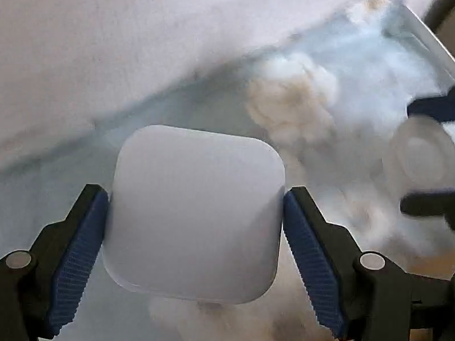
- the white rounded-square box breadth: 5.9 centimeters
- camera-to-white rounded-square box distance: 11.5 centimeters
